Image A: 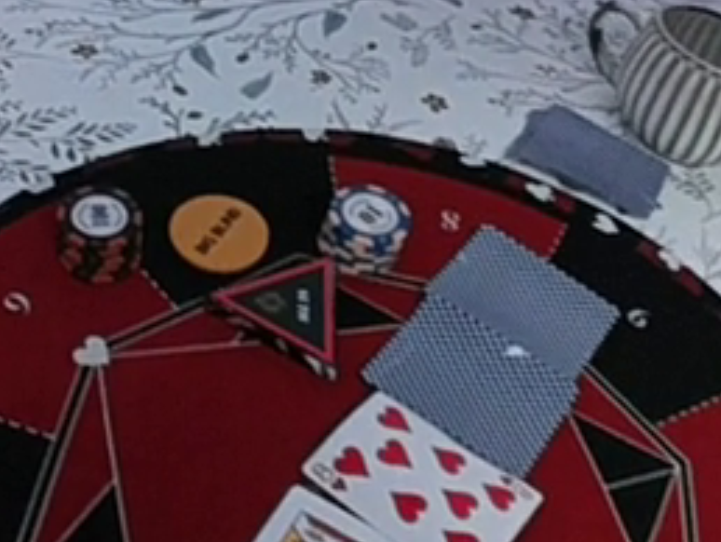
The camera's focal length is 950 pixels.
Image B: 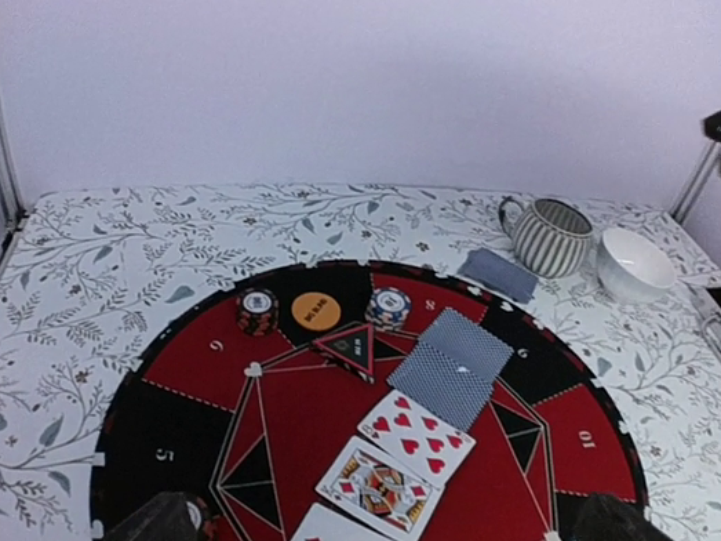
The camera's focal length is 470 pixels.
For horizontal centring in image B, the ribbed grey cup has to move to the left.
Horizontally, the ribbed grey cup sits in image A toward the right.
